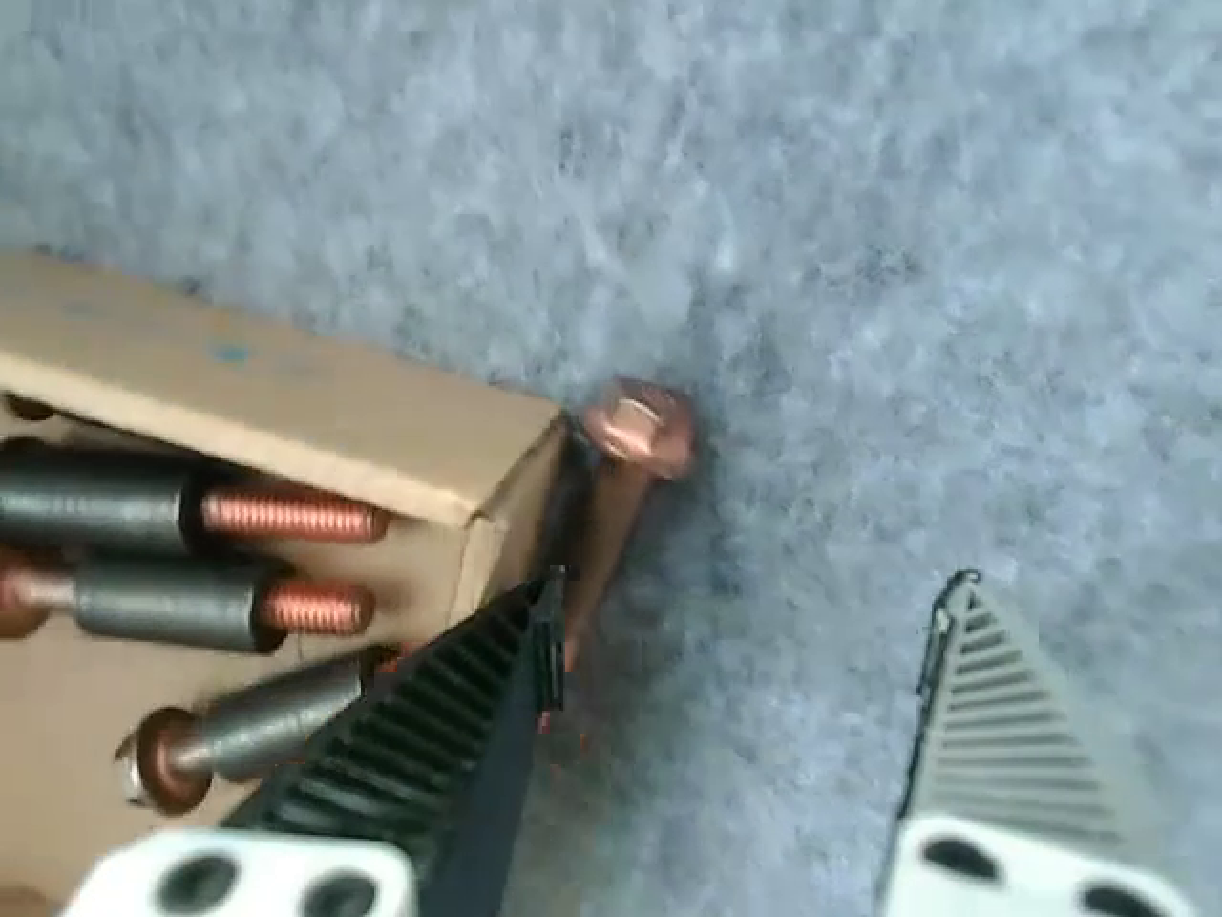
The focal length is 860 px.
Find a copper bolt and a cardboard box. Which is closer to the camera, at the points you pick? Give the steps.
Copper bolt: at (298, 514), depth ≈ 15.0 cm
Cardboard box: at (455, 453), depth ≈ 11.4 cm
Comparison: 11.4 < 15.0
Answer: cardboard box
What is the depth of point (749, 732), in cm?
16.2
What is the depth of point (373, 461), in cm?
10.4
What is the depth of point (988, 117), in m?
0.129
